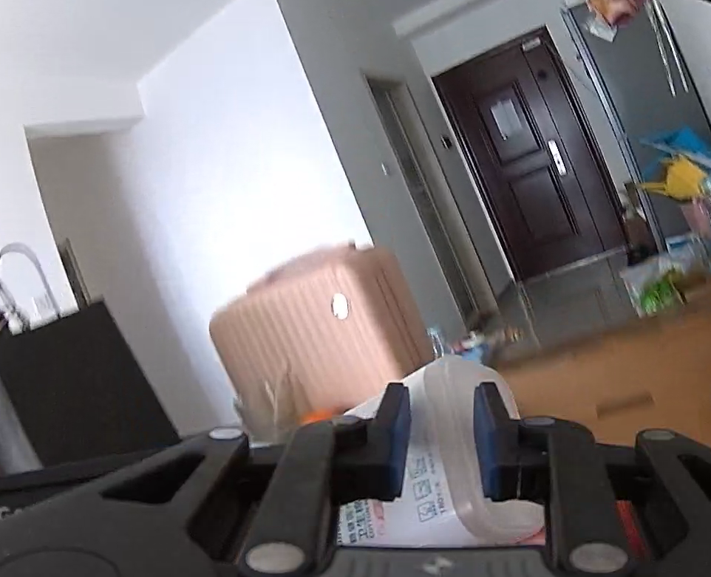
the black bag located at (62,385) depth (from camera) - 0.62 m
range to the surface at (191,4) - 2.94 m
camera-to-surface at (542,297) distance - 4.23 m
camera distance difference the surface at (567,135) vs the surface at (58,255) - 1.58 m
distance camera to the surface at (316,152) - 3.09 m
